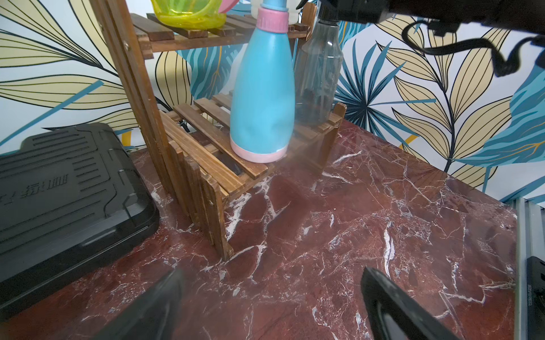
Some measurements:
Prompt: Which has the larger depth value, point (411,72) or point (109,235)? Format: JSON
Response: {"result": "point (411,72)"}

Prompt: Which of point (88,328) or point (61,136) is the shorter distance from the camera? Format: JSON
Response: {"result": "point (88,328)"}

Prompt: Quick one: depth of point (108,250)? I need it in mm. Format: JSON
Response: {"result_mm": 262}

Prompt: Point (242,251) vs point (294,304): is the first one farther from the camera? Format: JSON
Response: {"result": true}

